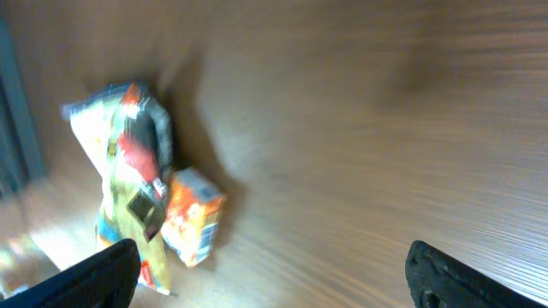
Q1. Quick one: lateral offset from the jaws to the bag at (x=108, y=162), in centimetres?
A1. 15.7 to the left

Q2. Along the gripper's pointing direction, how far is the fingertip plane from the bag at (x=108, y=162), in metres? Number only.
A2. 0.163

